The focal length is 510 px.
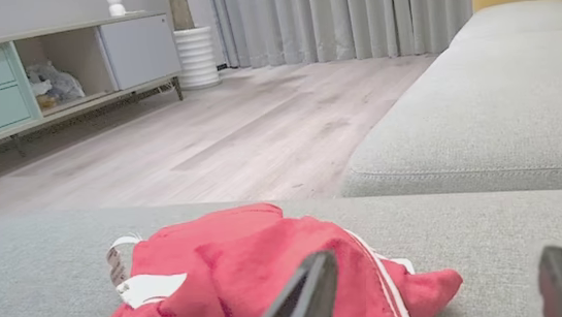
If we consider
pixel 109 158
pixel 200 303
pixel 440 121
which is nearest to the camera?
pixel 200 303

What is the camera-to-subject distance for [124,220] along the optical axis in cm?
55.3

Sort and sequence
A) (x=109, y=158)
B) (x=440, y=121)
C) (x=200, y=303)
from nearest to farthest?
(x=200, y=303), (x=440, y=121), (x=109, y=158)

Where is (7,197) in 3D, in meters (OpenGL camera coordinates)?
(-0.912, -0.148, -2.058)

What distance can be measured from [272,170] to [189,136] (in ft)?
2.447

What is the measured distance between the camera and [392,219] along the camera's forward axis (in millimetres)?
406

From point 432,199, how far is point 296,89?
263.9 centimetres

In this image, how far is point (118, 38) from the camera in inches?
112.92

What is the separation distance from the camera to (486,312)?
0.257 m

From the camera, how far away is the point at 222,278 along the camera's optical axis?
0.199m

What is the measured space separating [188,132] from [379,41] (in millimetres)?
1770

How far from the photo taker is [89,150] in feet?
8.207

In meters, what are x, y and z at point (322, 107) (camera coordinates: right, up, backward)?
(0.200, 0.243, -2.545)

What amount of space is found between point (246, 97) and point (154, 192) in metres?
1.313

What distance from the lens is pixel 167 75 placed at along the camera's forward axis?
3146mm

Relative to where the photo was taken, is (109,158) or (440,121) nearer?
(440,121)

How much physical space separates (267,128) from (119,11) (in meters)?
1.308

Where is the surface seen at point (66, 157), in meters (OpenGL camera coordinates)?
(-0.862, -0.010, -2.461)

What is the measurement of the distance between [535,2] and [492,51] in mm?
1318

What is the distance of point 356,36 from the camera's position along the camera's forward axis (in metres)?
3.751

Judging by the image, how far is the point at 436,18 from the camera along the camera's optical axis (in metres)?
3.477

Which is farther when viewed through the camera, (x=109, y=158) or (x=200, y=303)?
(x=109, y=158)
